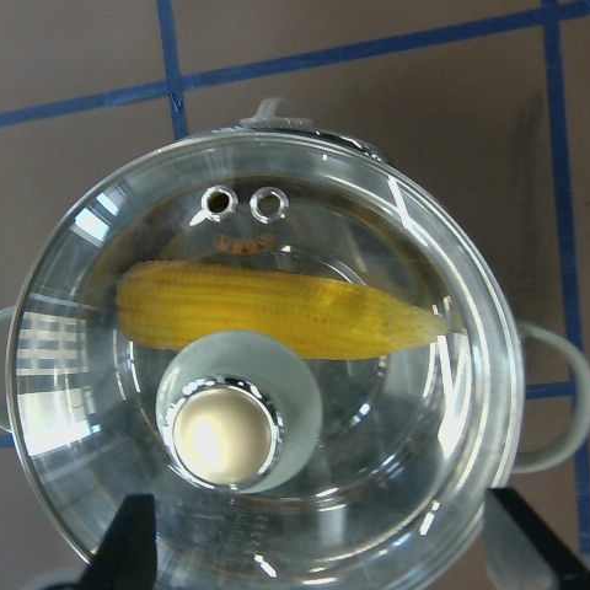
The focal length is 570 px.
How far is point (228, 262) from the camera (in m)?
0.329
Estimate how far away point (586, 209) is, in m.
0.362
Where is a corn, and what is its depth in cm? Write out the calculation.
Pixel: (173, 304)
Opposite edges: (117, 301), (444, 323)
Span in pixels = √((444 - 117)² + (323 - 301)²) = 328 px
Actual span ≈ 17.8 cm
Depth = focal length · actual span / span in pixels = 570 · 17.8 / 328 = 30.9 cm
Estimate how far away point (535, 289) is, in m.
0.373
